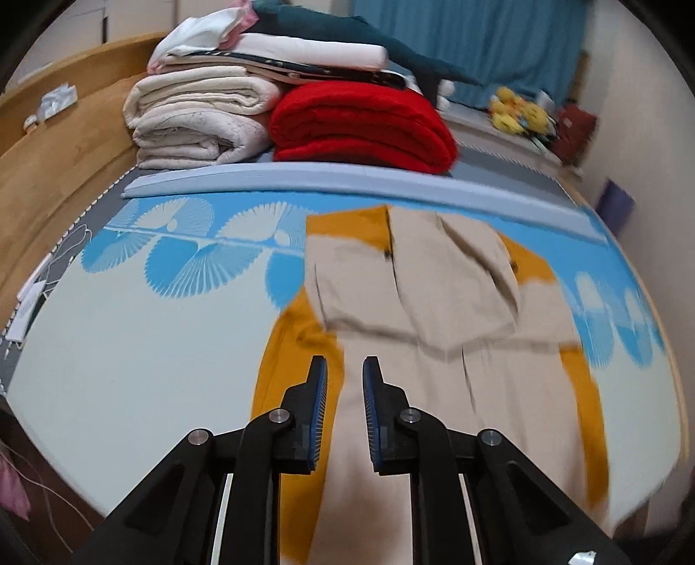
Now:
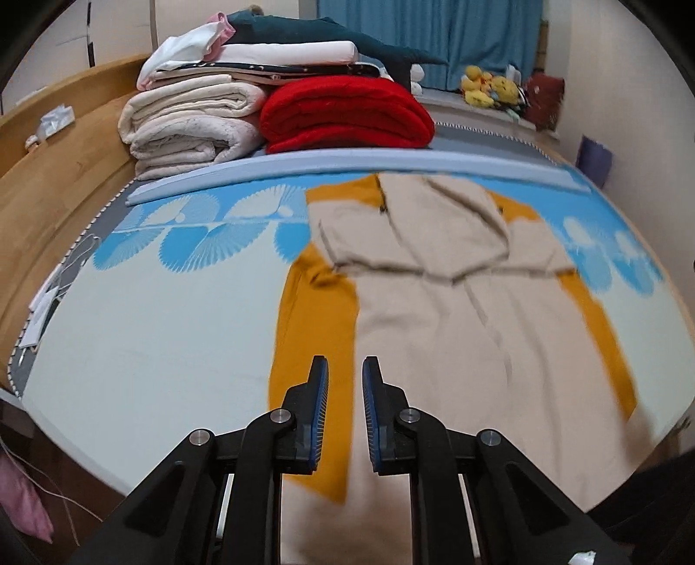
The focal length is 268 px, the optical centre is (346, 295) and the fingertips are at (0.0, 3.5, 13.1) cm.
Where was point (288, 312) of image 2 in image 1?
[269, 371]
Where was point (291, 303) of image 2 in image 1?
[274, 361]
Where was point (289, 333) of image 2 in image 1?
[269, 397]
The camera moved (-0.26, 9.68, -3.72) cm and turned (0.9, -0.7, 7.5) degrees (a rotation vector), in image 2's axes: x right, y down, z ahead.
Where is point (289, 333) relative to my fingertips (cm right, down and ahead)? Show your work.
Same point in image 1: (269, 397)
Lens distortion: too large to triangulate
Estimated depth ≈ 35.0 cm
Right of the camera = (x - centre x) × depth / focal length = (289 - 346) × 35.0 / 268 = -7.4 cm
Down from the camera = (y - centre y) × depth / focal length = (333 - 295) × 35.0 / 268 = 5.0 cm
From the fingertips = (right, down, depth) - fingertips = (-7.4, 5.0, 35.0) - (0.0, 3.5, 13.1) = (-7.4, 1.5, 21.9) cm
Between the fingers? no
